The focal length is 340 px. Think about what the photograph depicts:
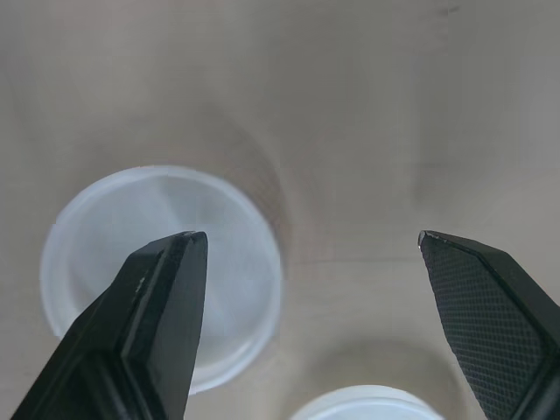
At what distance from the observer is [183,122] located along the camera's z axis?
0.105 metres

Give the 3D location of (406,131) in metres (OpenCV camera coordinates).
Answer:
(0.040, -0.026, 0.111)

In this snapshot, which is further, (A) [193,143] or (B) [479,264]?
(A) [193,143]

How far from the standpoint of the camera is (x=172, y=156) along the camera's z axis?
105 mm

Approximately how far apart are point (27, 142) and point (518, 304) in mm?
132

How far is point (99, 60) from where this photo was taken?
10.4 cm

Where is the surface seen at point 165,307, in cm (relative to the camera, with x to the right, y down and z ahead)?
(-2.2, 1.8, 6.4)

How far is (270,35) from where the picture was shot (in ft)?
0.348

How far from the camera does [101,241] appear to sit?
0.338ft

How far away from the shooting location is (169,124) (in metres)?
0.105

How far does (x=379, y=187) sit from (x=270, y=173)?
0.036 m

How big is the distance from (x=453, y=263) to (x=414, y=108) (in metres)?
0.053

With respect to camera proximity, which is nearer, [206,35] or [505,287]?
[505,287]

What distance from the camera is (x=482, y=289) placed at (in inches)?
2.81

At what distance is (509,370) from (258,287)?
0.068 m

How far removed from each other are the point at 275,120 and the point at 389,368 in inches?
3.57

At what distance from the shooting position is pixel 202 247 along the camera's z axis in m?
0.091

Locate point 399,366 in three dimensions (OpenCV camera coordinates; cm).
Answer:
(4.0, 5.2, 11.5)

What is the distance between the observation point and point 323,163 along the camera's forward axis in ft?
0.360

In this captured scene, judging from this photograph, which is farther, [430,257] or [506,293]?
[430,257]

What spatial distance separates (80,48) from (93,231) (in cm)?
5.6
